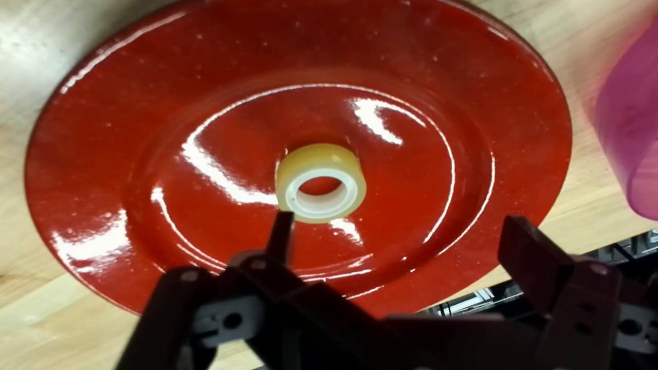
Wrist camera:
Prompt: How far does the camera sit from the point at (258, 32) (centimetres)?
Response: 12.8 centimetres

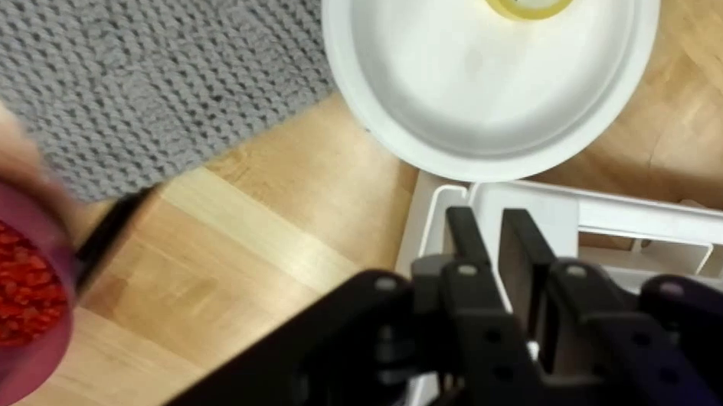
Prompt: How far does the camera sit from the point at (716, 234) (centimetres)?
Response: 29.6 centimetres

